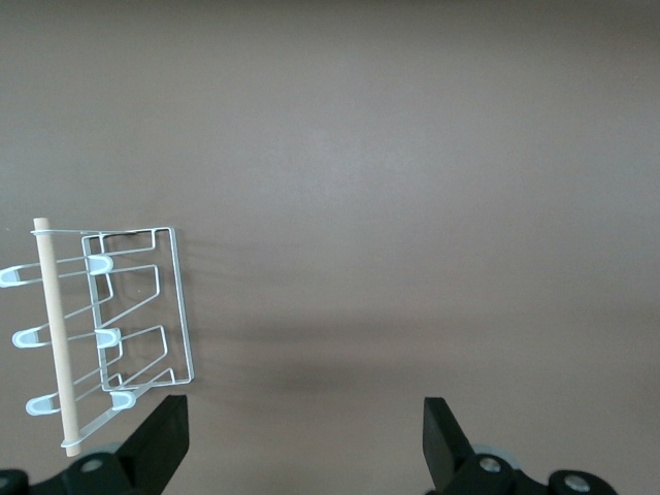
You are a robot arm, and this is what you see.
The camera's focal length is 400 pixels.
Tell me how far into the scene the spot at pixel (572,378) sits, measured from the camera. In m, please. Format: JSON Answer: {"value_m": 0.58}
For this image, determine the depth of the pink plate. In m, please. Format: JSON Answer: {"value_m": null}
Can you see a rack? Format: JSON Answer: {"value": true}
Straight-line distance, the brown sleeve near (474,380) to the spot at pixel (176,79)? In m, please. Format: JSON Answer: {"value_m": null}
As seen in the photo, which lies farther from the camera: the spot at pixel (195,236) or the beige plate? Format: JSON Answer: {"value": null}
